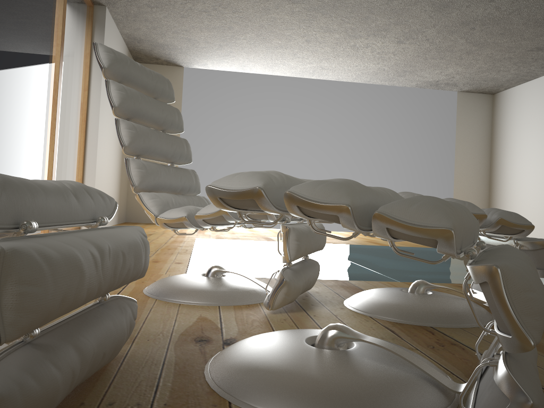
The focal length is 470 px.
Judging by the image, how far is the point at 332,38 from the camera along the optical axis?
5776 mm

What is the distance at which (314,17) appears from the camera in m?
5.17

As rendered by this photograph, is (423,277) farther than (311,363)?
Yes

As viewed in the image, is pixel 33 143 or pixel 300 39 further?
pixel 300 39

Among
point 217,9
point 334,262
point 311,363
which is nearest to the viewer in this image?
point 311,363

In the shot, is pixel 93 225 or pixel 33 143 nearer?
pixel 93 225

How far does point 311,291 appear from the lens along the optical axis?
205 cm

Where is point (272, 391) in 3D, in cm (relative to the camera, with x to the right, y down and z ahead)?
(0, 37, 85)

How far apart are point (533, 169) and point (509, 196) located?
0.65 meters

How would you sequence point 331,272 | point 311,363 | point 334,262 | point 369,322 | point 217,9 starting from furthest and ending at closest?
point 217,9
point 334,262
point 331,272
point 369,322
point 311,363

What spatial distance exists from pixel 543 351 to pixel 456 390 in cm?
56

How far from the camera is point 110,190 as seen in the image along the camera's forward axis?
590 centimetres

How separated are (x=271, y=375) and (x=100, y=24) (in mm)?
5107

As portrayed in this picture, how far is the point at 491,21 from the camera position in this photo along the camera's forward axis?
5031mm

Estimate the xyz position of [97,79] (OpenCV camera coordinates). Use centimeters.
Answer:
(-189, -120, 511)

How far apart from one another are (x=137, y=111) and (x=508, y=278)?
1.60 m

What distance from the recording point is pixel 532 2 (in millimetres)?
4541

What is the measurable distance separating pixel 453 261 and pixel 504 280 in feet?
10.7

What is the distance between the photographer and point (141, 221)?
7.18 metres

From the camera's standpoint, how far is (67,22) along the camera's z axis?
431 cm

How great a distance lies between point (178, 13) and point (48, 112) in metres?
2.04

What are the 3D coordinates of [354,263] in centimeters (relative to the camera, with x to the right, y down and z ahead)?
(56, 50, 319)

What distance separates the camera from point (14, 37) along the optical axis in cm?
318
